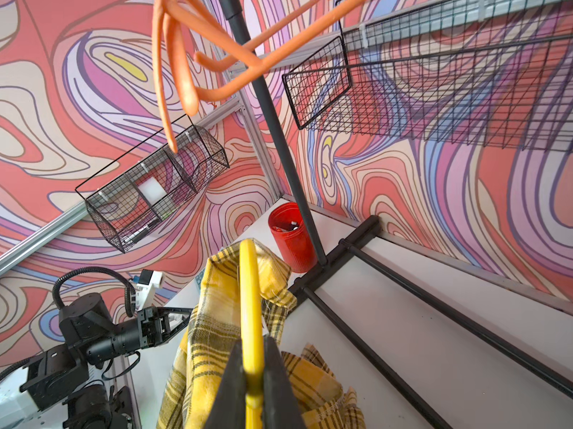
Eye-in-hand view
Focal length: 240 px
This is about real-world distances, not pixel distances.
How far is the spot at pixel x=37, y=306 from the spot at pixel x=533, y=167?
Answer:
1104 mm
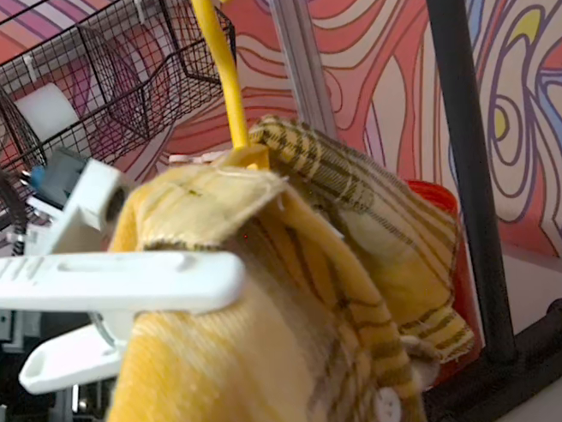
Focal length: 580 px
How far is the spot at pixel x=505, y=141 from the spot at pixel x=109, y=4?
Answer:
486 mm
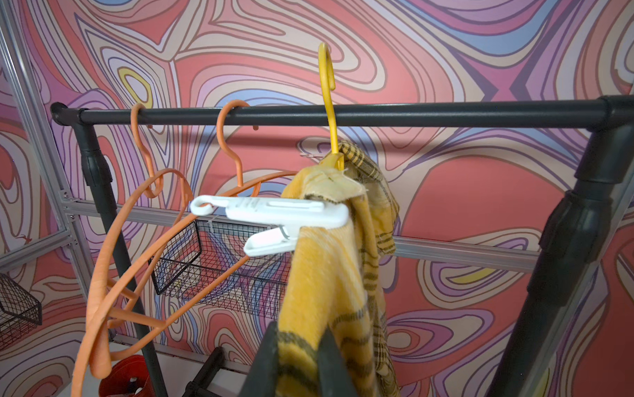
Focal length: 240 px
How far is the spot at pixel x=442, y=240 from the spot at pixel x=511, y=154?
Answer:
194 mm
